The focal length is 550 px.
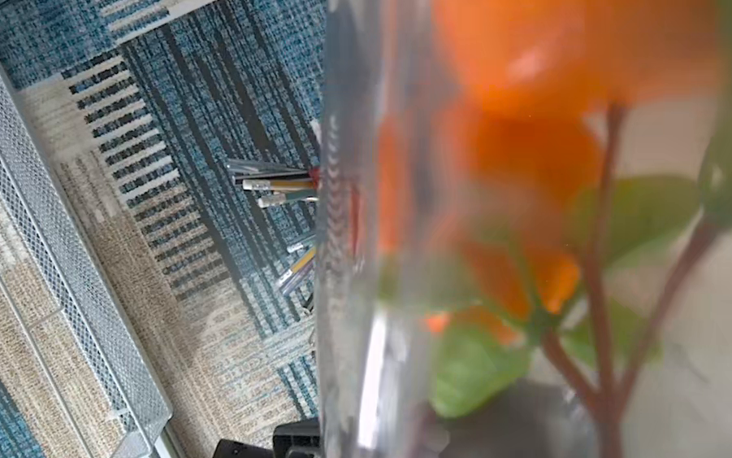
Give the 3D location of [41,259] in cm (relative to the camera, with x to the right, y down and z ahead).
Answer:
(-31.7, 2.8, 55.5)

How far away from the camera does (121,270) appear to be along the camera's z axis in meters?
0.595

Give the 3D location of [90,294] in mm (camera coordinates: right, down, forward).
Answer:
(-271, 60, 557)

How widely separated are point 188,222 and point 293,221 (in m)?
0.110

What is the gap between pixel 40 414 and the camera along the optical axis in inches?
23.60

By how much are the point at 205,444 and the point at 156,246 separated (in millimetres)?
214

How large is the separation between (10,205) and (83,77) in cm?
13.6

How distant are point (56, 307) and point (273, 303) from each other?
8.75 inches

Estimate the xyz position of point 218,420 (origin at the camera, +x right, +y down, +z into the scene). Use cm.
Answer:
(-16.3, 19.9, 62.2)

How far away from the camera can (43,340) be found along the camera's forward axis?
0.592 metres

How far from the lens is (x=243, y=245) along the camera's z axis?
60.3cm

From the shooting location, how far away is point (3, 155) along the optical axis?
54.5 cm

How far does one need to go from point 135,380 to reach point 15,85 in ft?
0.987

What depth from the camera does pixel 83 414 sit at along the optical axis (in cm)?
60.3

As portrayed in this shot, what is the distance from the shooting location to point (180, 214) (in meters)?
0.594

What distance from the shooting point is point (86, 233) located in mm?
586

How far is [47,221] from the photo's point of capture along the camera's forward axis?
551mm

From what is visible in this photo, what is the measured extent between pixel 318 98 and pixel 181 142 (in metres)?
0.150
